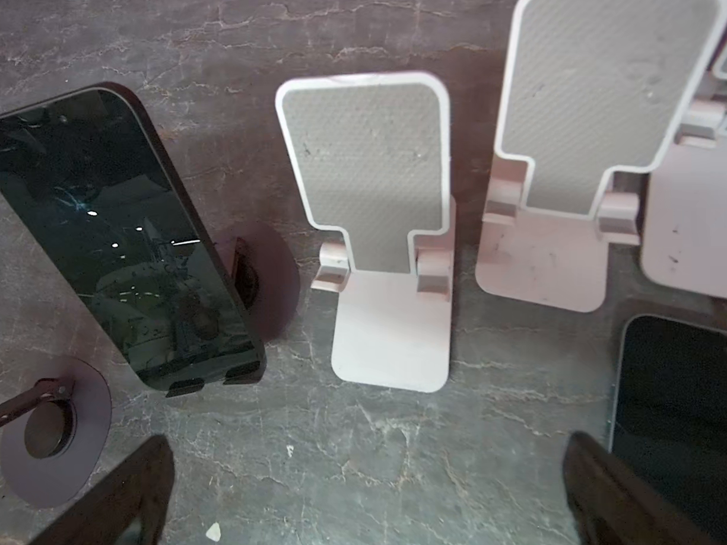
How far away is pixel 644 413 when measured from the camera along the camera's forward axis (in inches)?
7.77

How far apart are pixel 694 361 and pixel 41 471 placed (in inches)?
15.03

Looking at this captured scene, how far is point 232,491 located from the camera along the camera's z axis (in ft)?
0.795

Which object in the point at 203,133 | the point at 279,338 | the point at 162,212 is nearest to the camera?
the point at 162,212

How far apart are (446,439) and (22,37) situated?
1.703 ft

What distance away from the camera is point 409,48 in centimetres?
27.8

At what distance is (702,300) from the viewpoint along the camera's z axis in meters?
0.207

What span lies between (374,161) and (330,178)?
22 millimetres

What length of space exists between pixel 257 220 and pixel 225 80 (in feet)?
0.399

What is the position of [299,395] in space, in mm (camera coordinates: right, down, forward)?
(-38, 67, 245)

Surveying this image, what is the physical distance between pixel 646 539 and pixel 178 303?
18.7cm

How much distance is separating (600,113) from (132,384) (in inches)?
11.83

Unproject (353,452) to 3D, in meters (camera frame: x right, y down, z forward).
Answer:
(-0.006, 0.091, 0.232)

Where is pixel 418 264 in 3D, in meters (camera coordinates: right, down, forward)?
(0.026, -0.005, 0.194)

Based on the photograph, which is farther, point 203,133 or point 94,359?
point 203,133

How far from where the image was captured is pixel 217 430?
0.826 ft

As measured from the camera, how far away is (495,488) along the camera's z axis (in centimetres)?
21.3

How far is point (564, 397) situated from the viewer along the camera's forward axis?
0.700 ft

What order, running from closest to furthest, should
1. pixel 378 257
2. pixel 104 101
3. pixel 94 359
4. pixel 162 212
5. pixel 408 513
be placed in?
pixel 104 101 → pixel 162 212 → pixel 378 257 → pixel 408 513 → pixel 94 359

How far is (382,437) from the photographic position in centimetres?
23.0

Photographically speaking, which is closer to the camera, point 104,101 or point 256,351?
point 104,101

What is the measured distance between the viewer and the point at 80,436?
0.887 feet

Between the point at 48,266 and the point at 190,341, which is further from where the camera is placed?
the point at 48,266
